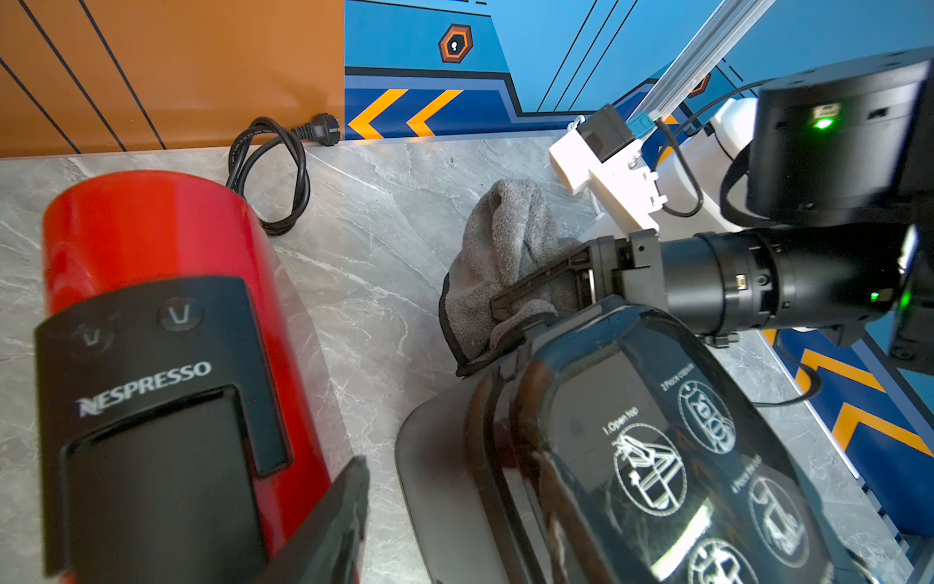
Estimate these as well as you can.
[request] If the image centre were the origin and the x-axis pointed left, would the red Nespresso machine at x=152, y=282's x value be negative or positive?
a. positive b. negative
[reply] a.
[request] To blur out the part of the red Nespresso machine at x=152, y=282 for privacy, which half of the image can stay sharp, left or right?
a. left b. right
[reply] b.
